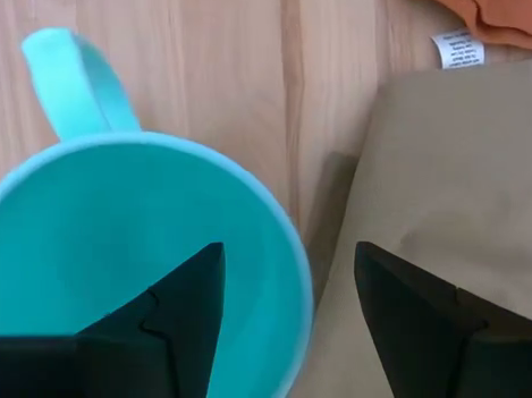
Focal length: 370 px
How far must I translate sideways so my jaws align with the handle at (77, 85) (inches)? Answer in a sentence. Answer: The left/right displacement of the handle at (77, 85) relative to the tool tip is 2 inches to the left.
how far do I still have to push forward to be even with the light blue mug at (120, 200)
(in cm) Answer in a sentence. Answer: Along where the gripper points, the separation between its tips and the light blue mug at (120, 200) is 2 centimeters.
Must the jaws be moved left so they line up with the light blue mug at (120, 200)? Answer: yes
